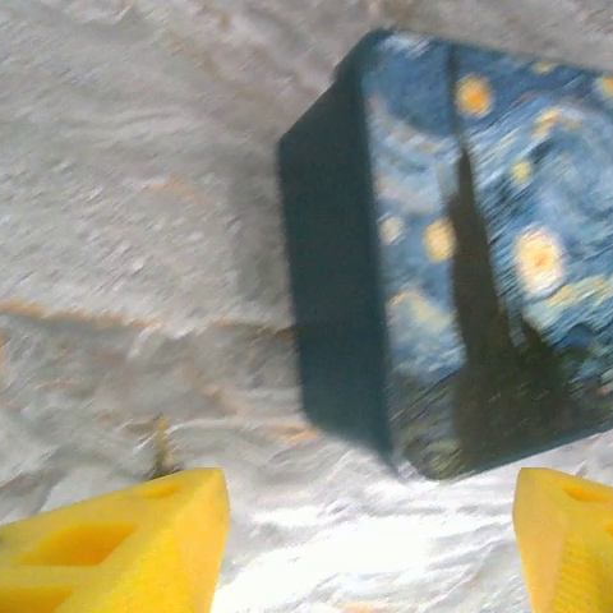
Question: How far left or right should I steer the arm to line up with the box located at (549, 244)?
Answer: right: 6.0 cm

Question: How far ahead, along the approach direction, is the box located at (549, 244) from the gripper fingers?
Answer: roughly 8.8 cm

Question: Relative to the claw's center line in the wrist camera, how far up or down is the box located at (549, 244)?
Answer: up: 1.8 cm

